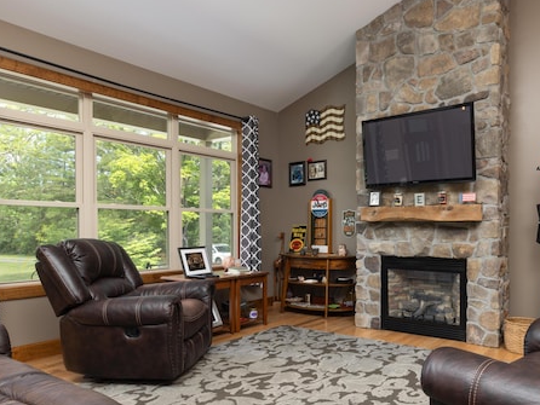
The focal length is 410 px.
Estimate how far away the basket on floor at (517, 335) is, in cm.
359.6
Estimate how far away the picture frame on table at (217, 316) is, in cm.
415.6
